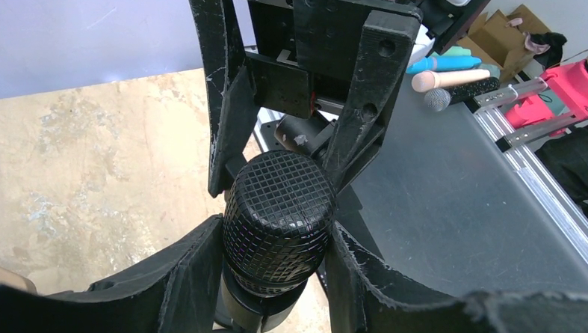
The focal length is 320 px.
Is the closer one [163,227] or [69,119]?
[163,227]

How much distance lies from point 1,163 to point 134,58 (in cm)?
27.2

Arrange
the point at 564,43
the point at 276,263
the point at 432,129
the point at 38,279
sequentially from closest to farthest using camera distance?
the point at 276,263, the point at 38,279, the point at 432,129, the point at 564,43

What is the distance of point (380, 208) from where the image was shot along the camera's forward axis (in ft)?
1.874

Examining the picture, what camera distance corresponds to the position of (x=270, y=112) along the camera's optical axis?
62.1 centimetres

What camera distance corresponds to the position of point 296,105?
0.213m

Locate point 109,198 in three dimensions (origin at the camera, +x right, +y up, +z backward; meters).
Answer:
(-0.279, -0.049, -0.480)

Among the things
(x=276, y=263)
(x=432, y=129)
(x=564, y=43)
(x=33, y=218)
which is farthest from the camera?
(x=564, y=43)

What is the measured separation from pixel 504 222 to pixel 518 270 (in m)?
0.092

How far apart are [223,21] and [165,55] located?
0.521 meters

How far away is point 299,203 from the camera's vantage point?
0.350ft

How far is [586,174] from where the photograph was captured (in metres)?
0.807

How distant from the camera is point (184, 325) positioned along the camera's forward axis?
0.282ft

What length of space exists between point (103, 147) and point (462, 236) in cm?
64.3

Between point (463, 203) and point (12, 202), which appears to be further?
point (463, 203)

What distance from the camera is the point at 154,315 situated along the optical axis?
6.7 centimetres

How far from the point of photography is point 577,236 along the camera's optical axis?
2.110 feet

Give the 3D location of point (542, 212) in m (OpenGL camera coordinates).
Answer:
(0.514, -0.096, -0.657)

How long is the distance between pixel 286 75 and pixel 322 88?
1.01 inches

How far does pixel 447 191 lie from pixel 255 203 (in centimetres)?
61.1

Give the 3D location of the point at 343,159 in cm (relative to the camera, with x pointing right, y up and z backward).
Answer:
(2.6, 0.4, -17.0)

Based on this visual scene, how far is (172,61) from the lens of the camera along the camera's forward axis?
640 millimetres
